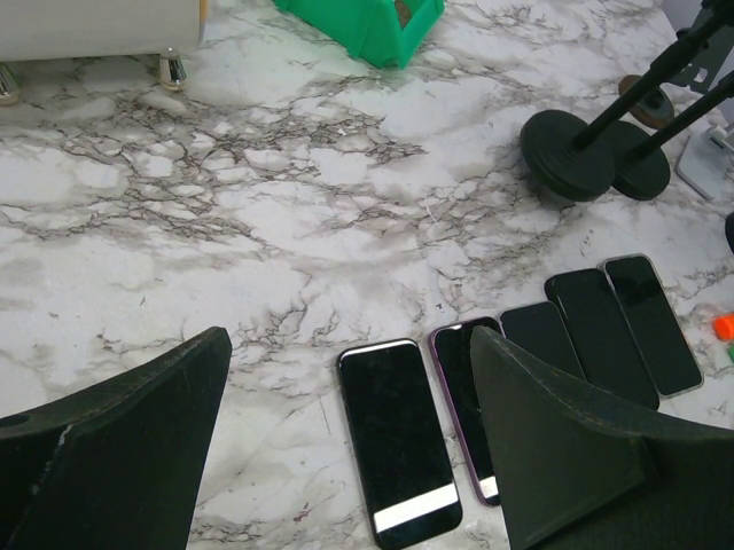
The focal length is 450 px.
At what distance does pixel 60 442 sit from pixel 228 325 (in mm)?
277

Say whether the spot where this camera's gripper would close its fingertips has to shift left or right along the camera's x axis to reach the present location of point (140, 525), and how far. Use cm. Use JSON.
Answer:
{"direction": "left", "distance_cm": 4.1}

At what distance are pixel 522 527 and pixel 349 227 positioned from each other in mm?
323

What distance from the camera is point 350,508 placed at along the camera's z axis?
318 millimetres

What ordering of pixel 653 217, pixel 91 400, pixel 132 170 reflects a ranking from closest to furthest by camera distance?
pixel 91 400 → pixel 132 170 → pixel 653 217

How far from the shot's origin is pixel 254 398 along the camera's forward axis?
325 mm

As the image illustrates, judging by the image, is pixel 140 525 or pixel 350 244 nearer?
pixel 140 525

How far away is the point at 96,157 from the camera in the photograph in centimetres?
35.3

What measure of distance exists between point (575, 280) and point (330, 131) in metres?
0.285

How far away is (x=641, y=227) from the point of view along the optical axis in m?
0.535

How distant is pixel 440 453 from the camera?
34.6cm

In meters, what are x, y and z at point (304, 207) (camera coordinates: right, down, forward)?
(-0.059, -0.064, 0.397)

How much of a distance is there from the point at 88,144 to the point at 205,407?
323 mm

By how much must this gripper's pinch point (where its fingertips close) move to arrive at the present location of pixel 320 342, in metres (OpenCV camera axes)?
(-0.033, 0.030, 0.207)

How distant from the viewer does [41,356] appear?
0.292 m

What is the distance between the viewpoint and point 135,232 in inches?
13.46

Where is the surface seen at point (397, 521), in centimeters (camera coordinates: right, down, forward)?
(1.9, 17.2, 31.9)

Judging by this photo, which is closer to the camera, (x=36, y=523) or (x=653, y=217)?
(x=36, y=523)

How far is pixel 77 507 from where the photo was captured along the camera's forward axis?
0.072 metres

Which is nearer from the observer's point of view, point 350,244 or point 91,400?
point 91,400

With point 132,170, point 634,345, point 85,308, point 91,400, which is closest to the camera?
point 91,400

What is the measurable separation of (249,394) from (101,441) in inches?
10.07

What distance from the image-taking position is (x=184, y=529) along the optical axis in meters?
0.113

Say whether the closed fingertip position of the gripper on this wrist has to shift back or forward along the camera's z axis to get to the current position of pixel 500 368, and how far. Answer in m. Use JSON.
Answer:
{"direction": "back", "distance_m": 0.032}

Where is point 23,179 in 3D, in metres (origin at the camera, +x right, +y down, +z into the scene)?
(-0.258, -0.075, 0.330)

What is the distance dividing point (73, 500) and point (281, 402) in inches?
10.43

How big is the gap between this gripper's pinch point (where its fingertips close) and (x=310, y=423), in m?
0.205
